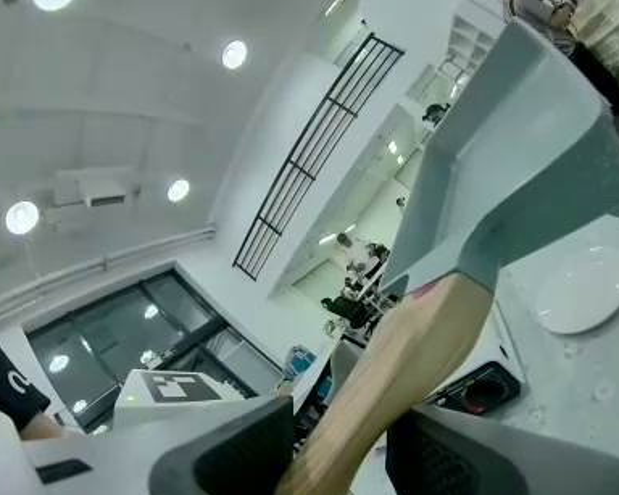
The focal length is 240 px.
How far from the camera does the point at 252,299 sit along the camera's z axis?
605.8cm

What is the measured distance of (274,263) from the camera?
5964 mm

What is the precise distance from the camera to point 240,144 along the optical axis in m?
5.85

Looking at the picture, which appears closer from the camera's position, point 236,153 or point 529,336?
point 529,336

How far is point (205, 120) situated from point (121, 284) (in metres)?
3.94

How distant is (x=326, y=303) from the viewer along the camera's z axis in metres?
4.15

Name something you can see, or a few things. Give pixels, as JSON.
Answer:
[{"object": "handle", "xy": [386, 381]}, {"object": "pan", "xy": [521, 145]}]

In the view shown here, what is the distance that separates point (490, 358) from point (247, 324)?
5.63 meters

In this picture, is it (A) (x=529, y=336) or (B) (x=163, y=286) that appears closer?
(A) (x=529, y=336)

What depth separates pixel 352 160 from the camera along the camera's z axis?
4.59m

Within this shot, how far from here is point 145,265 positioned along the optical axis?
5.11 metres

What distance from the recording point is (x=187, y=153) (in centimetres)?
535.3

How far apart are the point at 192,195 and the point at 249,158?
1.76 metres

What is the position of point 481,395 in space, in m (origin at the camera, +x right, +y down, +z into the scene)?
(0.209, 0.179, 0.221)

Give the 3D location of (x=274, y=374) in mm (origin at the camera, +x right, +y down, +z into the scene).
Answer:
(-829, 2798, 4985)

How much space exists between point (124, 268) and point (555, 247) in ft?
20.60

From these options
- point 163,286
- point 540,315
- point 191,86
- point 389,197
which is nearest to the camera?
point 540,315

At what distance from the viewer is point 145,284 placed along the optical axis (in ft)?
16.89
